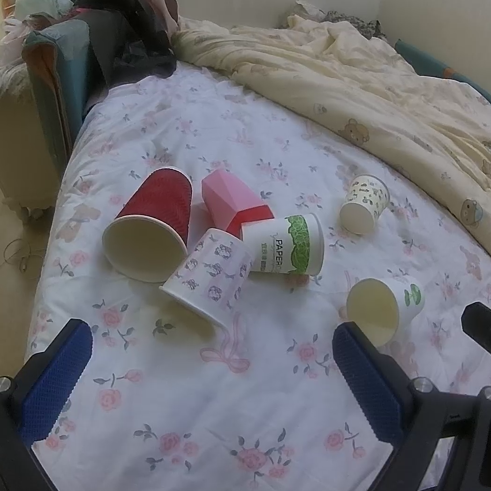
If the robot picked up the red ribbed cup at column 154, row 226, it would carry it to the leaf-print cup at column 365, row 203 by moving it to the right in the frame.
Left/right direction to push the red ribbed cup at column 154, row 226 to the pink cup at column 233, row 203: right.
